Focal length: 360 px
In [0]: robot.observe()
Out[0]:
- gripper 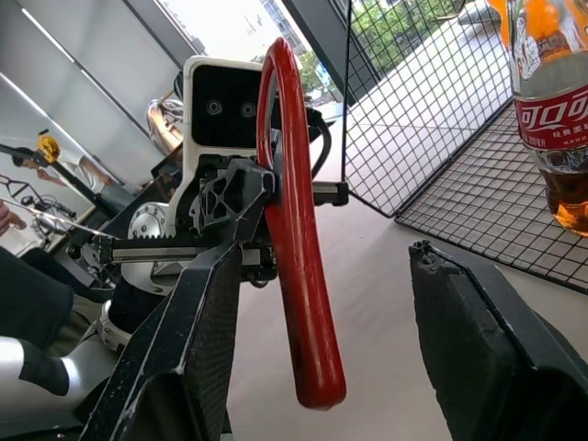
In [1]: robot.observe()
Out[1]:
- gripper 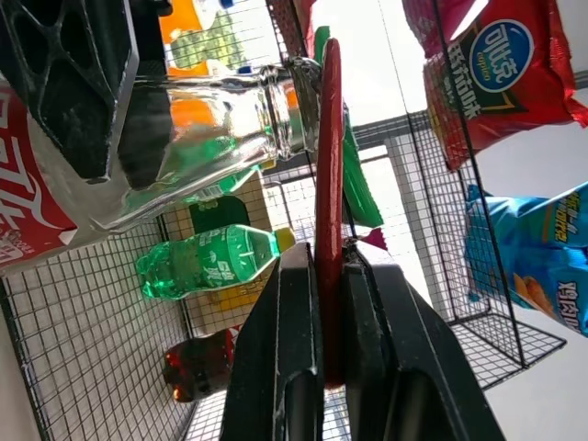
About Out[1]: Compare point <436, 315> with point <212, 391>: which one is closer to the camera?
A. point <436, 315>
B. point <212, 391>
A
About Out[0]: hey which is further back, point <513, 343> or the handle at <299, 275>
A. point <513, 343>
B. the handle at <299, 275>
B
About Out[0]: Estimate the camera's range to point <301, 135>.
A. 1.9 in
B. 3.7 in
B
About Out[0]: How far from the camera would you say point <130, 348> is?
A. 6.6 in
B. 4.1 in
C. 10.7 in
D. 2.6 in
D
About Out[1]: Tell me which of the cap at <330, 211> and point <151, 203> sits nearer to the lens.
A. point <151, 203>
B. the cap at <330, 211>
B
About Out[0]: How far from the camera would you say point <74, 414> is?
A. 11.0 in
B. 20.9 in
A
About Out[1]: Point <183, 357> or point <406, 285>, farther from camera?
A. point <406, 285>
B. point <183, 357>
B
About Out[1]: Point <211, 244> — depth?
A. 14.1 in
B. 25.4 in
A
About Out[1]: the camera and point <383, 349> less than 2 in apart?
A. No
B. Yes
A
